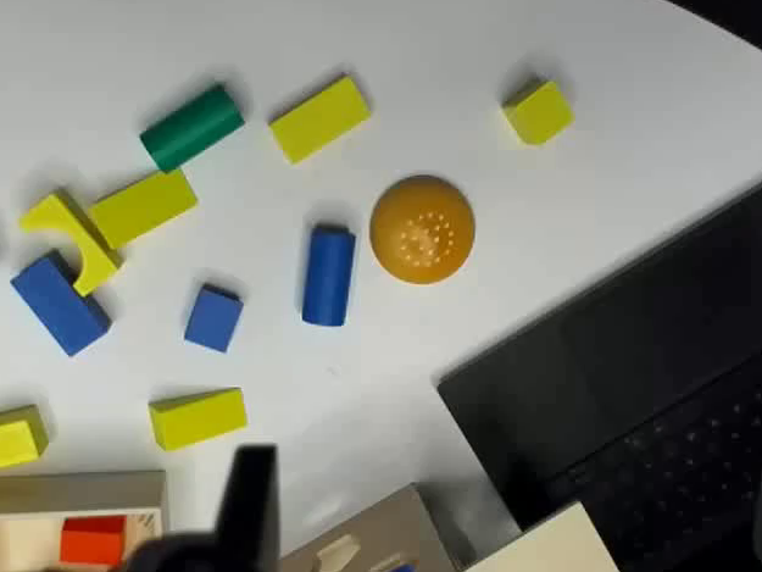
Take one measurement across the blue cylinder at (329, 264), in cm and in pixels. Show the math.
Physical span ≈ 6.4 cm
Edges: (322, 324), (334, 226)
Span in pixels = √((334 − 322)² + (324 − 226)²) = 99 px
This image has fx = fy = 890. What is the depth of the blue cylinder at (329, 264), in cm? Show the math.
Depth = focal length × physical span / span in pixels = 890 × 6.4 / 99 = 57.5 cm
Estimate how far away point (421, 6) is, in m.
0.565
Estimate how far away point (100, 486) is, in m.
0.614
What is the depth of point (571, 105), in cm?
59.3
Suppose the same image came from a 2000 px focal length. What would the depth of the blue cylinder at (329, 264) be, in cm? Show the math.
Depth = focal length × physical span / span in pixels = 2000 × 6.4 / 99 = 129.3 cm
